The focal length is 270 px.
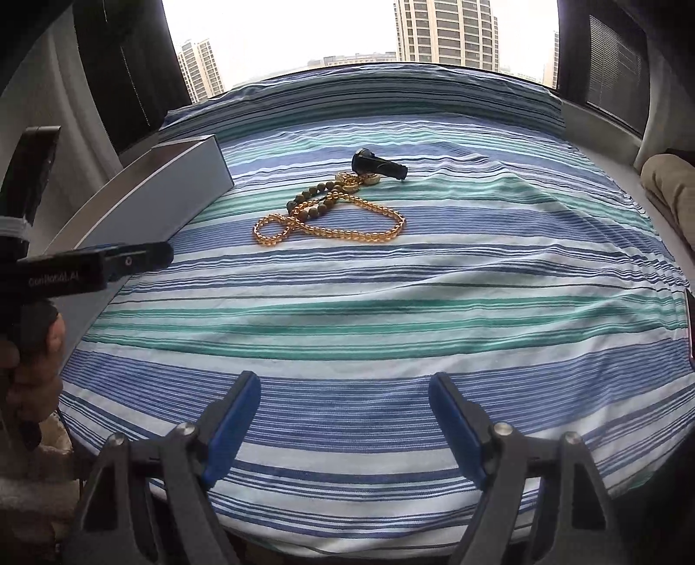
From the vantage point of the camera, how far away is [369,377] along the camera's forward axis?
182mm

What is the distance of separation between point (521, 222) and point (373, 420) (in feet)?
0.895

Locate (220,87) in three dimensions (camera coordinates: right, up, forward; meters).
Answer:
(-0.420, 0.718, 0.611)

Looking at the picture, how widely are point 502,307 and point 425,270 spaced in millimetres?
76

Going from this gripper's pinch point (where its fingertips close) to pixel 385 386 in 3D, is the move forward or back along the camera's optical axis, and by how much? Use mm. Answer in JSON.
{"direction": "forward", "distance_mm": 47}

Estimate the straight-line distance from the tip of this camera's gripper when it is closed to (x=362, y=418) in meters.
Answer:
0.055

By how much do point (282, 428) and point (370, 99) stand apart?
690 millimetres

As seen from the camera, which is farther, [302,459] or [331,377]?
[331,377]

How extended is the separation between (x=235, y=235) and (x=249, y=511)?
0.957ft

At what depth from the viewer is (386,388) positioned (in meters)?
0.176

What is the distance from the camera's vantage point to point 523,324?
185 mm

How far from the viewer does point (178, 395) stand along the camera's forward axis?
0.187 m

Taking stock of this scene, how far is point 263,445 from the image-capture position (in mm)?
160

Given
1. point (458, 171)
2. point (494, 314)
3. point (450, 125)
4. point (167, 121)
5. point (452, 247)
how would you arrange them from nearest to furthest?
point (494, 314), point (452, 247), point (458, 171), point (450, 125), point (167, 121)

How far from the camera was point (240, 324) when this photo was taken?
0.221m

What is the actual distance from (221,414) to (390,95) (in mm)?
707

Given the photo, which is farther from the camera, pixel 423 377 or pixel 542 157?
pixel 542 157

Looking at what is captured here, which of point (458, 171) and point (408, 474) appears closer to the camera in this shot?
point (408, 474)

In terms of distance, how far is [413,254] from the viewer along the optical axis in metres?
0.243

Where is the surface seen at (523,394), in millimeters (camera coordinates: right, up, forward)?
(129, -68, 152)

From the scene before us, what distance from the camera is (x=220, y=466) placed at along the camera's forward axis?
68 millimetres

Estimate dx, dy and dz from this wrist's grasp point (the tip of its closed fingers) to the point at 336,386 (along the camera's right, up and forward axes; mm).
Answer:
(-6, -24, 52)

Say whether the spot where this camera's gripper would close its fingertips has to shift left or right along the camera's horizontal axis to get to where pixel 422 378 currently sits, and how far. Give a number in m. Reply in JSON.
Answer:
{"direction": "right", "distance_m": 0.053}

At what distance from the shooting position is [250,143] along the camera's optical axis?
1.742 feet

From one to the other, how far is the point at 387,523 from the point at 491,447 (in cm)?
10.5

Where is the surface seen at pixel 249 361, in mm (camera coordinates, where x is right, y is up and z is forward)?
(-76, -49, 201)

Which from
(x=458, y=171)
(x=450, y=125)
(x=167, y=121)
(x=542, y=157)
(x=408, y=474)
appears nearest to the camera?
(x=408, y=474)
